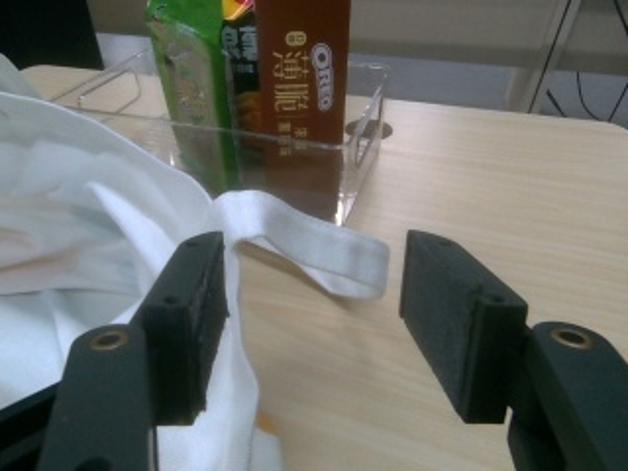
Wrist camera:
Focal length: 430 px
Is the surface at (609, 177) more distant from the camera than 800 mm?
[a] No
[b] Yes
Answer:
[a]
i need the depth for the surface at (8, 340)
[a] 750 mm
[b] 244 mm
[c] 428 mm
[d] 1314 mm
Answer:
[b]
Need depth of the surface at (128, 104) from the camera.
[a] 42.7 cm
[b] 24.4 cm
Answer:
[a]
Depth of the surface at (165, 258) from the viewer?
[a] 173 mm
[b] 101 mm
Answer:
[a]
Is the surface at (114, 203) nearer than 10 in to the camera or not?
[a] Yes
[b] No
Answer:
[a]
